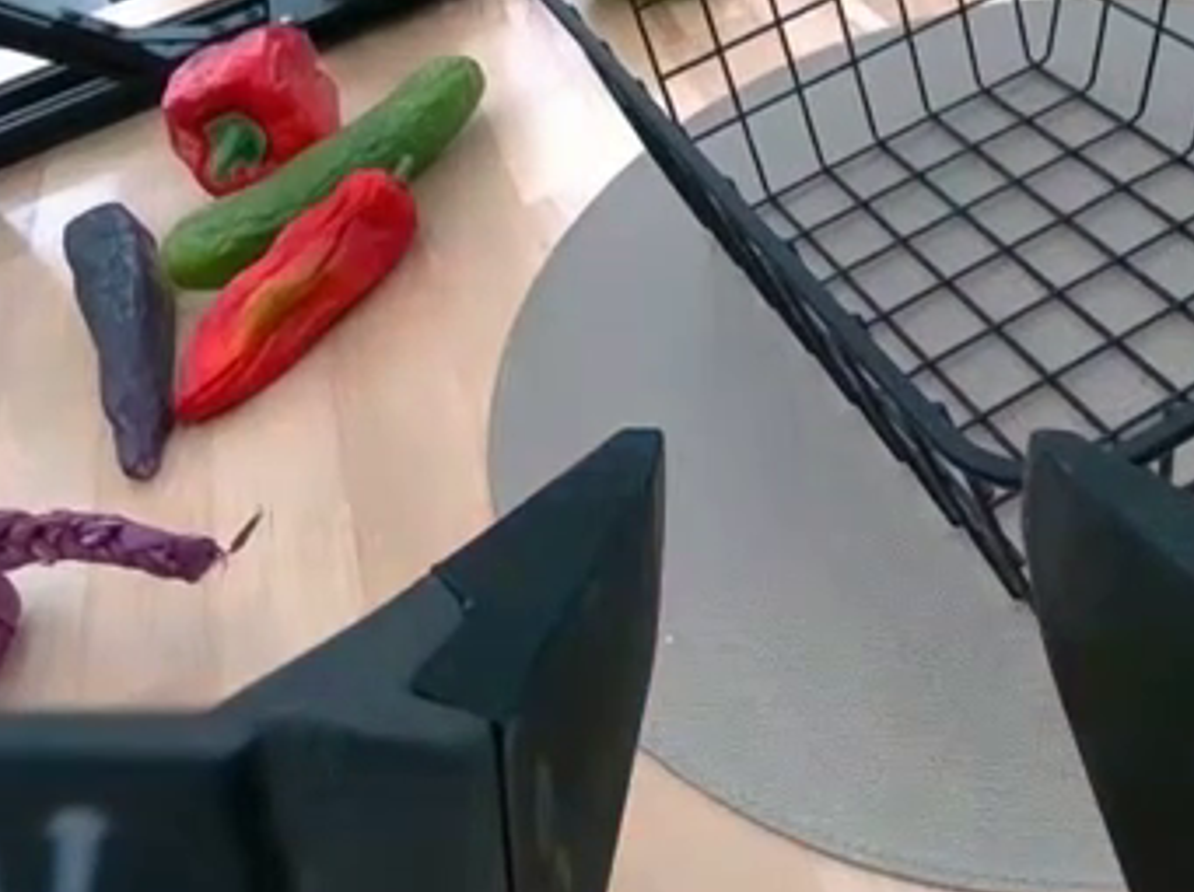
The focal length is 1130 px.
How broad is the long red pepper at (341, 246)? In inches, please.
about 1.5 inches
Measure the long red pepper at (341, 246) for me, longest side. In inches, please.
about 4.7 inches
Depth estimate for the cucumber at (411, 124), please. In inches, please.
about 19.7 inches
